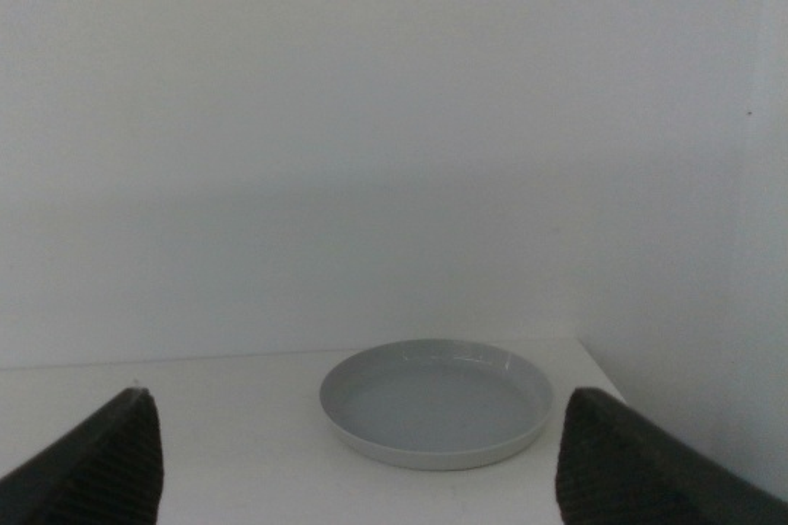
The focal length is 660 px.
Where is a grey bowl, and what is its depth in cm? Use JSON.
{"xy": [438, 401], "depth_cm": 56.4}
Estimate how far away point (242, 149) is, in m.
0.609
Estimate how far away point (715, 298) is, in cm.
64.2
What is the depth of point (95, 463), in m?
0.090
